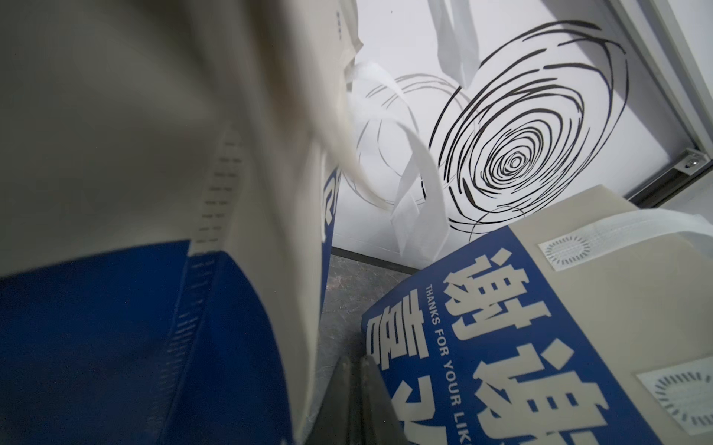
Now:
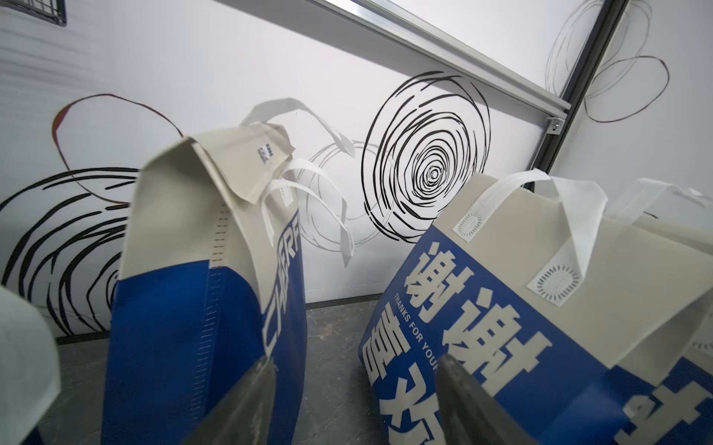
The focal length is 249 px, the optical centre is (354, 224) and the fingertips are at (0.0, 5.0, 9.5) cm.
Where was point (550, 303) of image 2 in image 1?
[673, 421]
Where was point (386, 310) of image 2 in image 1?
[411, 297]
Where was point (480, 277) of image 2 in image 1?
[559, 324]
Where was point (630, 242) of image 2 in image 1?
out of view
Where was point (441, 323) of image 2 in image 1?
[480, 352]
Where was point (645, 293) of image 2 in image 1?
out of view
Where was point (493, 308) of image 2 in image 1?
[567, 374]
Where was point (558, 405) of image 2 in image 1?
out of view
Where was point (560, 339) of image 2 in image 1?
out of view
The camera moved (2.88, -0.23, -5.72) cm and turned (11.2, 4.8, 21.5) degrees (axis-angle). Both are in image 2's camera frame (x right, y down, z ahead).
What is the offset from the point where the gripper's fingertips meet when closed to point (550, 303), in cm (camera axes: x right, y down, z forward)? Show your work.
In image 1: (673, 421)
Lens distortion: small
With the camera's turn undone = (673, 421) rotated by (-11.2, -4.8, -21.5) degrees = (715, 342)
Shift in x = 715 - 550 = 165 px
Pixels from centre = 715 - 354 = 361 px
Depth = (focal length * move right - pixels from centre * move ahead) / shift = (249 * 2.88 - 361 * (-5.72)) / 165 = (717.12 - (-2064.92)) / 165 = 2782.04 / 165 = 16.9 cm
Right of the camera ~ 13.3 cm
Down from the camera ~ 5.0 cm
From the fingertips = (right, down, depth) - fingertips = (13.3, 5.0, 16.9) - (0.0, 5.0, 9.5) = (13.3, 0.0, 7.4) cm
Between the fingers? no
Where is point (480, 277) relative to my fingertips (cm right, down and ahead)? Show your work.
In image 1: (559, 324)
Lens distortion: small
With the camera's turn undone = (559, 324) rotated by (-11.2, -4.8, -21.5) degrees = (569, 293)
Shift in x = 569 - 480 = 89 px
Pixels from centre = 569 - 354 = 215 px
Depth = (focal length * move right - pixels from centre * move ahead) / shift = (249 * 2.88 - 215 * (-5.72)) / 89 = (717.12 - (-1229.8)) / 89 = 1946.92 / 89 = 21.9 cm
Right of the camera ~ 11.1 cm
Down from the camera ~ 4.3 cm
From the fingertips = (right, down, depth) - fingertips = (11.1, 4.3, 21.9) - (0.0, 5.0, 9.5) = (11.1, -0.7, 12.4) cm
Between the fingers? no
